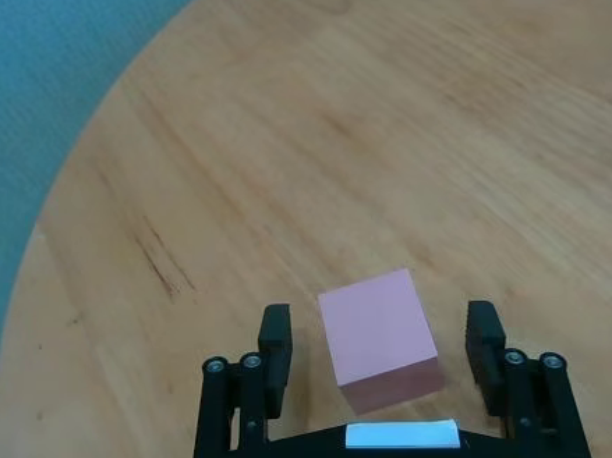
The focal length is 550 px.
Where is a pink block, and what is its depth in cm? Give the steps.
Location: (381, 341)
Endpoints: (362, 282), (397, 401)
Size in pixels = √((397 - 362)² + (401 - 282)²) = 124 px
True size ≈ 3.9 cm
Distance = focal length · true size / size in pixels = 550 · 3.9 / 124 = 17.3 cm
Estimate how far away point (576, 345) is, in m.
0.177
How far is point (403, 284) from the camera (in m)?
0.169
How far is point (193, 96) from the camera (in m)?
0.294
